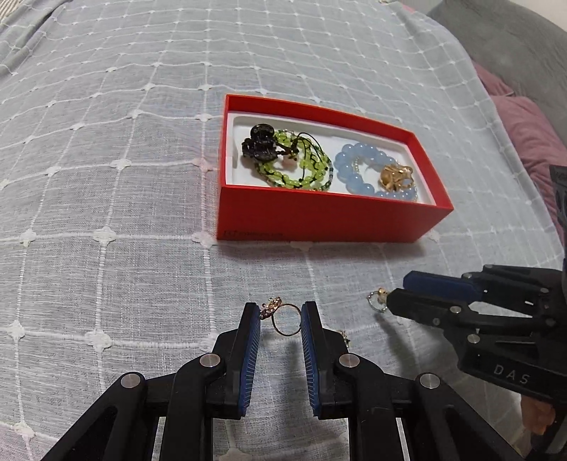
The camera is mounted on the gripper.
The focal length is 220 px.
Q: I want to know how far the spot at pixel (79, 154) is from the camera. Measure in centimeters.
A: 17.5 centimeters
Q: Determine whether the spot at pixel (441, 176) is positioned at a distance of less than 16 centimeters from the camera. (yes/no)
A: no
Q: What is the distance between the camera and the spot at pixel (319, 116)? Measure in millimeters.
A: 197 millimeters
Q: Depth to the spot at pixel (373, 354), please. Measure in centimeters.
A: 15.9 centimeters
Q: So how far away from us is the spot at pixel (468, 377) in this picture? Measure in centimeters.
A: 16.0 centimeters
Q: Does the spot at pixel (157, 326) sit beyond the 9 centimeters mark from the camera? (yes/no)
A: yes
